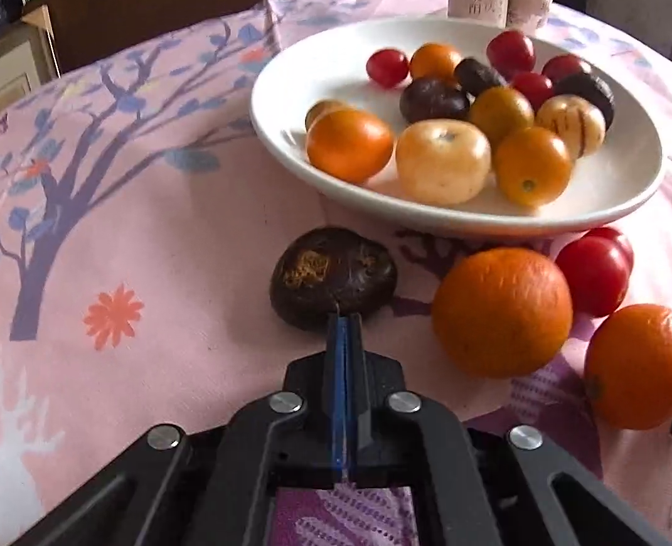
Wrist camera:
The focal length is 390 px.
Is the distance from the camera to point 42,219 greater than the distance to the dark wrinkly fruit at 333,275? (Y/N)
Y
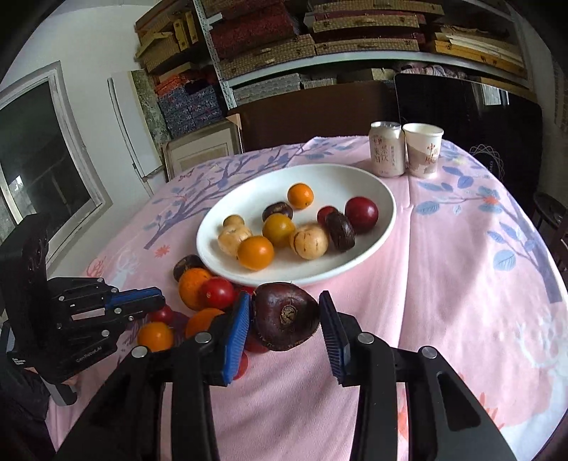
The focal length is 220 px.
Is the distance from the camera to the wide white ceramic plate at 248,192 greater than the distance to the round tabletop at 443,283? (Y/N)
Y
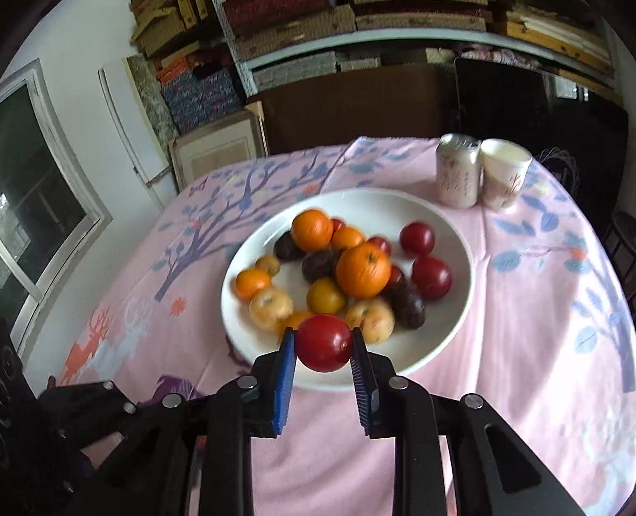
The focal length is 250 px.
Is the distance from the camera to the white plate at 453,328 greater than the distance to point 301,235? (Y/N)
N
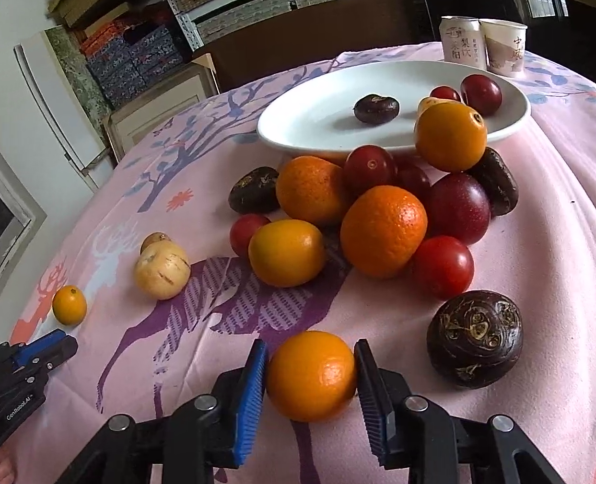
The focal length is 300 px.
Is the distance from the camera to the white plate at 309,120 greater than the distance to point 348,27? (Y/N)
N
